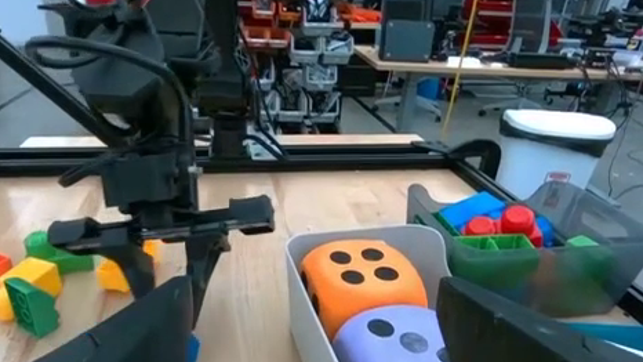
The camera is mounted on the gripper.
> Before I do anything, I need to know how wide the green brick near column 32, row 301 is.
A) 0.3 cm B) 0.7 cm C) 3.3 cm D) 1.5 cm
C) 3.3 cm
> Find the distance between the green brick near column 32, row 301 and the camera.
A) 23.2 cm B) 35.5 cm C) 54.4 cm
B) 35.5 cm
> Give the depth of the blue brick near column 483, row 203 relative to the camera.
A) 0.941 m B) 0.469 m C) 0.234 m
B) 0.469 m
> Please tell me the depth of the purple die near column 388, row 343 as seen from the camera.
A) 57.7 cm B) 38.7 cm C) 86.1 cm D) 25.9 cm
D) 25.9 cm
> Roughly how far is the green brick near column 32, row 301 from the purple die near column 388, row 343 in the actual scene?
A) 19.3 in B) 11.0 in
B) 11.0 in
